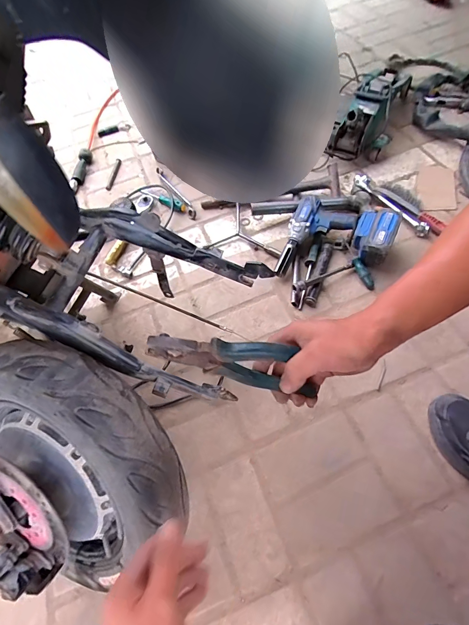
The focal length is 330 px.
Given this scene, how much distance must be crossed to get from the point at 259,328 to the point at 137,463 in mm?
447

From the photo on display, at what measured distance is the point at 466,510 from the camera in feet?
1.83

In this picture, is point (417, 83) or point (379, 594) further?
point (417, 83)

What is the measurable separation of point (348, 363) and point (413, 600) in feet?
1.49

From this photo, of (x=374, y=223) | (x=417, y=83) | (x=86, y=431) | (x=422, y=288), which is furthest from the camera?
(x=417, y=83)

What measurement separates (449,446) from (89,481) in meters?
0.57

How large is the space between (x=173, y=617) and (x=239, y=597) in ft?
1.21

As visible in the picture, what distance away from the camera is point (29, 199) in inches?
7.16

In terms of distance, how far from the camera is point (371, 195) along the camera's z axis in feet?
2.96

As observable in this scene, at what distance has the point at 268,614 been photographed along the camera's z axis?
1.699ft

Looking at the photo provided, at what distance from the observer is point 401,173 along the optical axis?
993 millimetres

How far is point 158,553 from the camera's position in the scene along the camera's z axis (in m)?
0.28

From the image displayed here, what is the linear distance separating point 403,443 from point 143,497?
0.48 meters

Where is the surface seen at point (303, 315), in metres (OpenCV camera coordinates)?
(0.160, 0.006, 0.772)

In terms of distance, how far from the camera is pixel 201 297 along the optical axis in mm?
830

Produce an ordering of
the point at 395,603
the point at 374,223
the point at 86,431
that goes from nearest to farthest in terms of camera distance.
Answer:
the point at 86,431
the point at 395,603
the point at 374,223

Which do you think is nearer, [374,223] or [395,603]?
[395,603]

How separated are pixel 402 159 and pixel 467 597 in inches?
40.69

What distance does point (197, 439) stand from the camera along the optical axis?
64.7 cm

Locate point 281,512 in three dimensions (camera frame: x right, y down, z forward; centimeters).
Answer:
(8.2, 34.6, 57.8)

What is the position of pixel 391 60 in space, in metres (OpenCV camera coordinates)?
(0.529, -0.850, 1.127)

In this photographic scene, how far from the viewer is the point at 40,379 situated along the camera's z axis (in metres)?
0.38

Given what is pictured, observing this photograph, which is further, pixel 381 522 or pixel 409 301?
pixel 381 522
